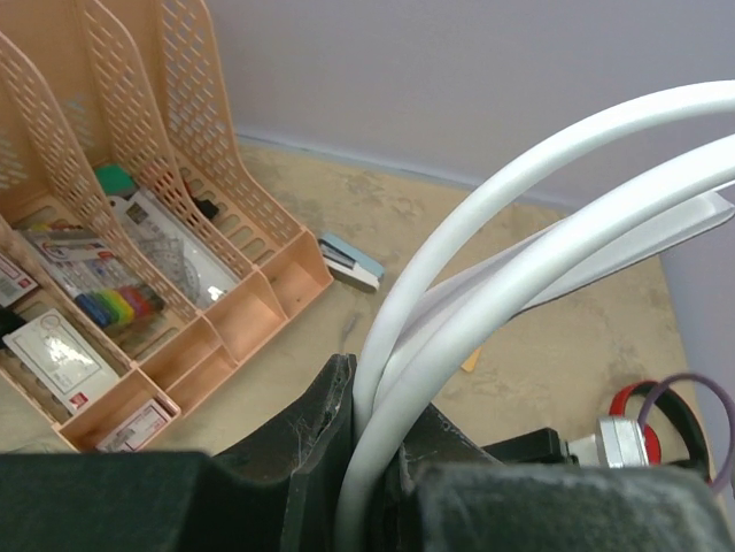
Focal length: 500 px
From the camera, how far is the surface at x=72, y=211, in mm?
612 millimetres, roughly.
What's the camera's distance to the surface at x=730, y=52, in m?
0.603 metres from the camera.
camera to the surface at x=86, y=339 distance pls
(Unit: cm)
It's 56.3 centimetres away.
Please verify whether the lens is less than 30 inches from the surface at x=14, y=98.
yes
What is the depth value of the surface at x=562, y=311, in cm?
The depth is 79.4 centimetres.
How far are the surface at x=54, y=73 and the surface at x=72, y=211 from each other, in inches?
Straight line: 6.8 inches.
